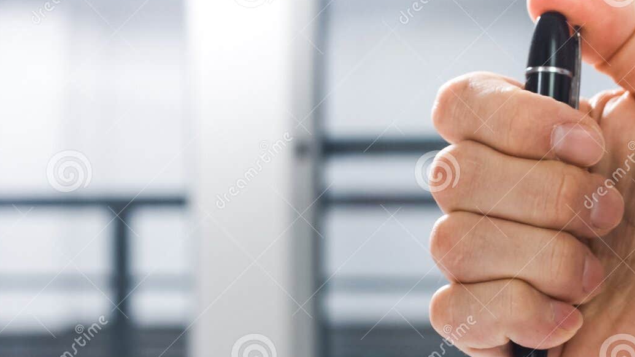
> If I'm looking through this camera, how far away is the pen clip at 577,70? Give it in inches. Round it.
17 in
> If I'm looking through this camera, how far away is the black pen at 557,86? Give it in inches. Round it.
17 in
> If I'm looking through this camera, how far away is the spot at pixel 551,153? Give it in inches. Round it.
17 in
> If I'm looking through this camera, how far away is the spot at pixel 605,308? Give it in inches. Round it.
19 in
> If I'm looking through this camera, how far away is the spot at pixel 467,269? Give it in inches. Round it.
18 in
